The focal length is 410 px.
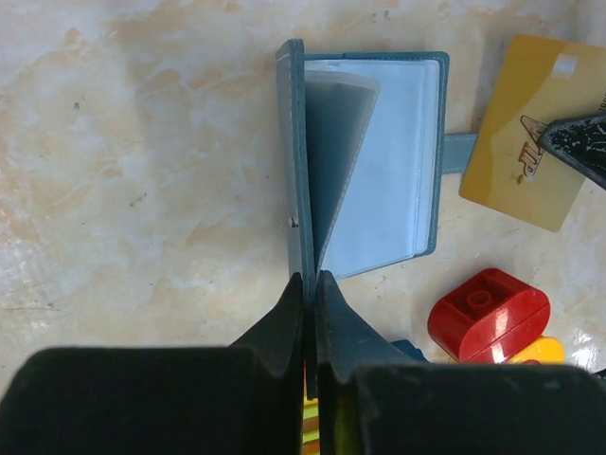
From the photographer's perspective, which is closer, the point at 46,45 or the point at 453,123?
the point at 46,45

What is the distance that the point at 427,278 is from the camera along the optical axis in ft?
0.787

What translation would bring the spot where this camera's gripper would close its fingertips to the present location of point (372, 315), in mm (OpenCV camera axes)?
(37, 31, 87)

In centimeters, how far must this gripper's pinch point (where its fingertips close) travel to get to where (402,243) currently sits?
7.5

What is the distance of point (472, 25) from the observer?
0.671 ft

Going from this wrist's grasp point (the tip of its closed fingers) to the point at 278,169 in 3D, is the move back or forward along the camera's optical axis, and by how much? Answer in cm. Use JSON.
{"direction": "forward", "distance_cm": 4.9}

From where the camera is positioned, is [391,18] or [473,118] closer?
[391,18]

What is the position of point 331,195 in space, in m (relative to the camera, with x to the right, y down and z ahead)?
(0.008, -0.008, 0.108)

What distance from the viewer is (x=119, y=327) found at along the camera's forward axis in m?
0.198

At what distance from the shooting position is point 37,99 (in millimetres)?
164

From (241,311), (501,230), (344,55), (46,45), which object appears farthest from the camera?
(501,230)

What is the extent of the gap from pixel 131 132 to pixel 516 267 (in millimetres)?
235

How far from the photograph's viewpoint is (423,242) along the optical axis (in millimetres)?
214

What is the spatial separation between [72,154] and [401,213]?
0.149 meters

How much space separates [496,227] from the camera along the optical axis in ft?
0.800

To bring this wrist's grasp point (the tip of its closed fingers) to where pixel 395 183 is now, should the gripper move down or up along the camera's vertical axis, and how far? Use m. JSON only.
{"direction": "up", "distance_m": 0.040}

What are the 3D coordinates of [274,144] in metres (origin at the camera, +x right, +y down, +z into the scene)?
(-0.014, -0.039, 0.194)

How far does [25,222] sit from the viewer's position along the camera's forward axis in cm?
17.4

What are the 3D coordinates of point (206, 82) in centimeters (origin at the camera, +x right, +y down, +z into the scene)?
(-4.2, -6.3, 17.9)

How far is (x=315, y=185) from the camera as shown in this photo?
0.361 feet

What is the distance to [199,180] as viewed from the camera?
18.9cm

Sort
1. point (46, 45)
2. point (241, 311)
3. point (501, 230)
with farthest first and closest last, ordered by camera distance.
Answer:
1. point (501, 230)
2. point (241, 311)
3. point (46, 45)

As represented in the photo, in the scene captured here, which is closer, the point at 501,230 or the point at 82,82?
the point at 82,82

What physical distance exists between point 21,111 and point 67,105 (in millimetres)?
17

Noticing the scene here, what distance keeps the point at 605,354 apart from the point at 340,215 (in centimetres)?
26.8

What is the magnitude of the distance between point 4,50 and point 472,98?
21.3cm
